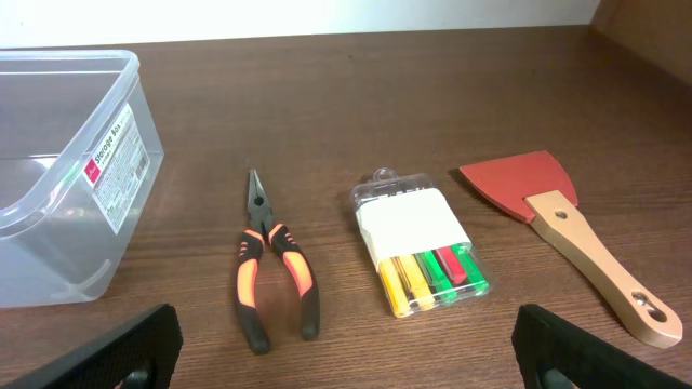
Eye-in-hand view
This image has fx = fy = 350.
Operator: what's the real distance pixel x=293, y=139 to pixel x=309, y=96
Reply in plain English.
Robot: The distance is about 8.7 centimeters.
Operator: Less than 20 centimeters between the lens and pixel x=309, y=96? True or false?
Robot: False
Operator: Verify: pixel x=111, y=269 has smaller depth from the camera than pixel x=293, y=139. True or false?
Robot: True
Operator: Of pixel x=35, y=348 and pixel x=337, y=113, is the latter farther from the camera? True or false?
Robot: True
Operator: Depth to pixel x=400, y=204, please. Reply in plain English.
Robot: Roughly 26.9 centimeters.
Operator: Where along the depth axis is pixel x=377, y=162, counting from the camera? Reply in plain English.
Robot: It's roughly 34.7 centimeters from the lens.
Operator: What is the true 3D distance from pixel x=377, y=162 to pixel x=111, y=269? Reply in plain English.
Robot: ~23.8 centimeters
